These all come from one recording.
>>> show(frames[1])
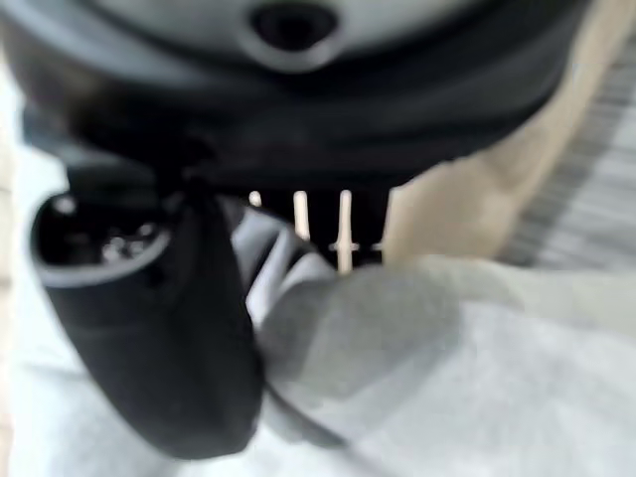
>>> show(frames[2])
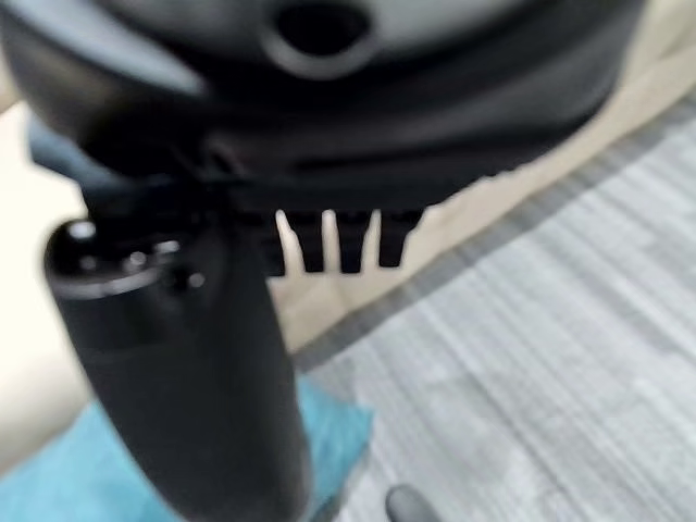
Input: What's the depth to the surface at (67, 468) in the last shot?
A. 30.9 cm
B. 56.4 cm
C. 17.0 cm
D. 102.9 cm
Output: A
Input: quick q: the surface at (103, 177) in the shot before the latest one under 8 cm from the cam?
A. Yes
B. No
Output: A
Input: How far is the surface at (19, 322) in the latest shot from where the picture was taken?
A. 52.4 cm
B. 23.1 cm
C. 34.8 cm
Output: C
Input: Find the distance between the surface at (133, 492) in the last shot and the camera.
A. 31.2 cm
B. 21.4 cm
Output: A
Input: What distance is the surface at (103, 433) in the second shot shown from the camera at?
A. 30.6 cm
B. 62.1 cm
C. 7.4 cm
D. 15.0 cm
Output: A
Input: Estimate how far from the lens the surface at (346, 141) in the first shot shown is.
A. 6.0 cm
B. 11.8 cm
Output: A
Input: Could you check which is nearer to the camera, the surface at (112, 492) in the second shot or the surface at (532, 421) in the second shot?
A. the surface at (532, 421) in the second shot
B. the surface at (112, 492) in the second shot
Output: B
